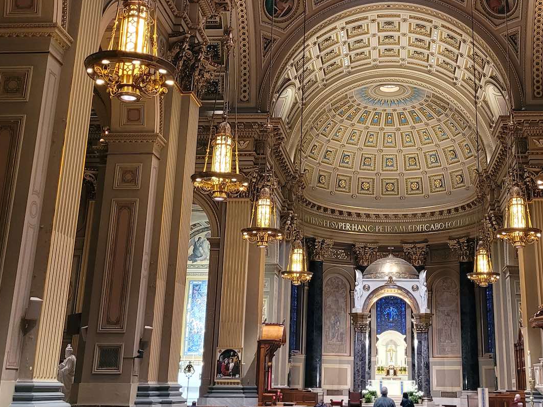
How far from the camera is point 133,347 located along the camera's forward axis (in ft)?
34.7

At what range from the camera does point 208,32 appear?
15.2 metres

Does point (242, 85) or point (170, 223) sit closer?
point (170, 223)

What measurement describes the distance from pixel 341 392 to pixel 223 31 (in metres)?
18.2

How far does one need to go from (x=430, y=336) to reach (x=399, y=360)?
3.19 meters

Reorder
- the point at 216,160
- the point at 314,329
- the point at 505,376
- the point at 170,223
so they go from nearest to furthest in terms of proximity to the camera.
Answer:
the point at 216,160 < the point at 170,223 < the point at 505,376 < the point at 314,329

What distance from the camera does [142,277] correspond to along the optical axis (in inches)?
430

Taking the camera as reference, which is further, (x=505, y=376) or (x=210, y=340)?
(x=505, y=376)

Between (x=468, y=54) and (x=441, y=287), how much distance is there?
11006 mm

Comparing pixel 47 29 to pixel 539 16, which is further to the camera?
pixel 539 16

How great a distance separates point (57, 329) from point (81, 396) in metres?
2.57

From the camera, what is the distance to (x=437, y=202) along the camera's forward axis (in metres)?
28.4

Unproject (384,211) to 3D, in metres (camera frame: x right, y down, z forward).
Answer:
(4.66, 0.34, 28.72)

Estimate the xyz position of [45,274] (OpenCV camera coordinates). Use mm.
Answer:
(-2390, 740, 7926)

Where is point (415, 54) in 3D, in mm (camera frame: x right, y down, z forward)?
(4873, -5039, 23205)

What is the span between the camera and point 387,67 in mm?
24242

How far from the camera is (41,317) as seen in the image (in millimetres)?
7802

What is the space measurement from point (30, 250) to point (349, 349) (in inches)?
903

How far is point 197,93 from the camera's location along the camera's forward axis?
12793mm

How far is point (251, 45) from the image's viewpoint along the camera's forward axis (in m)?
19.6

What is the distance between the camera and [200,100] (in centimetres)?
1342

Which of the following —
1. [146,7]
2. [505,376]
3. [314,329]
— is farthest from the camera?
[314,329]

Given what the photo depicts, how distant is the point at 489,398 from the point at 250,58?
12196 millimetres
